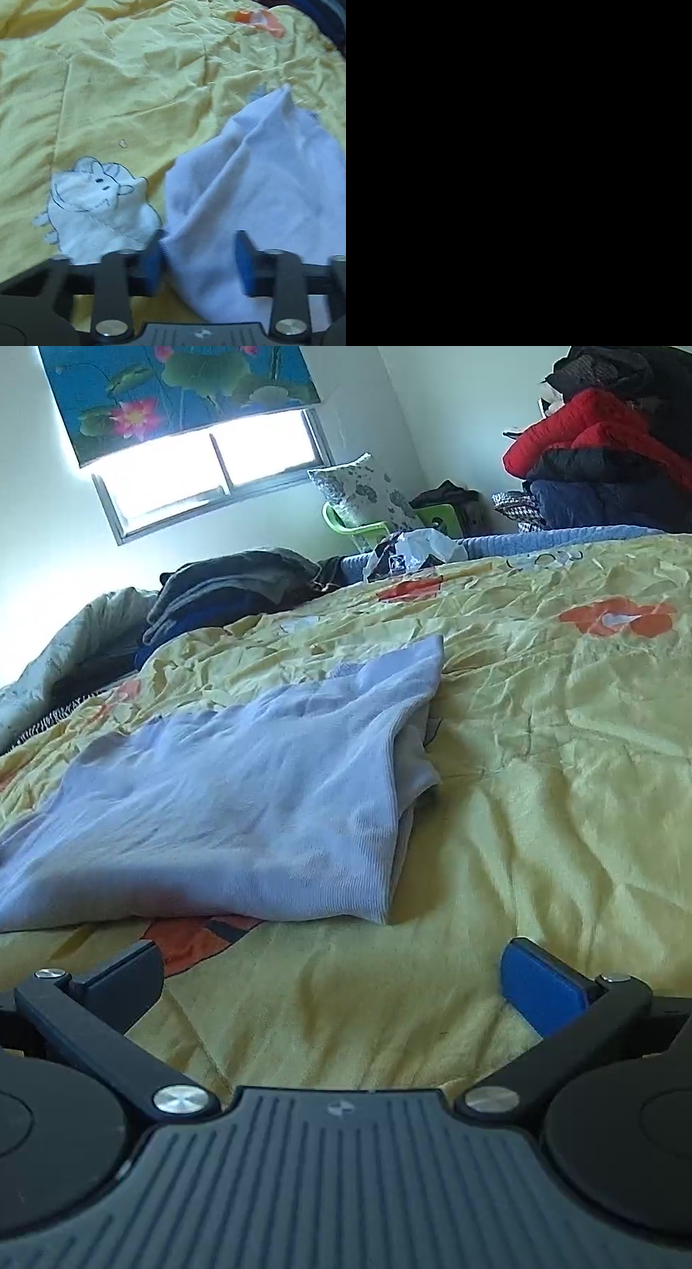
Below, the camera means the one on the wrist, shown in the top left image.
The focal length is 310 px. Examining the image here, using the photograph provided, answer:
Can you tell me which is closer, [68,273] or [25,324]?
[25,324]

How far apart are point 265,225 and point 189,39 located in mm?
187

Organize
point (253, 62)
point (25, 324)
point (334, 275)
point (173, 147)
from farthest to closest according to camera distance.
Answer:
point (253, 62) → point (173, 147) → point (334, 275) → point (25, 324)

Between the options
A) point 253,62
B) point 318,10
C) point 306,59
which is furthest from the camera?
point 318,10

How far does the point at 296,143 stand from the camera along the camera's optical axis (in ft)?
0.837

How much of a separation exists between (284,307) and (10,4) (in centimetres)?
26.7

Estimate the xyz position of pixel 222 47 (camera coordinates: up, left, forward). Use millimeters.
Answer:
(129, -49, 295)

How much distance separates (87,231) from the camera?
145 mm

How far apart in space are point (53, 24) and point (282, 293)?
9.86 inches

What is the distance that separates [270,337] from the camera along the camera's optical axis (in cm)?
5.7

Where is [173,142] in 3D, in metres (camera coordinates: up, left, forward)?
(0.020, 0.000, 0.197)

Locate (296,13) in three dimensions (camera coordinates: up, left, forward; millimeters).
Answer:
(278, -210, 450)

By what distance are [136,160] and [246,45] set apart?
0.232 m

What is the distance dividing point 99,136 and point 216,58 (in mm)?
159

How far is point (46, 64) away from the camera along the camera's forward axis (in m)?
0.183

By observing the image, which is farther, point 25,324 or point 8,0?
point 8,0

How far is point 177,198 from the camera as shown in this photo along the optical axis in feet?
0.549

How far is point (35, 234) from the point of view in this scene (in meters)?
0.133

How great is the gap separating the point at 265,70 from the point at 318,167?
130 mm

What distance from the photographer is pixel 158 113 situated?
0.205m

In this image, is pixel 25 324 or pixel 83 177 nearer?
pixel 25 324

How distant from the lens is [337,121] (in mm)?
354

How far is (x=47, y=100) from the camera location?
0.561 ft
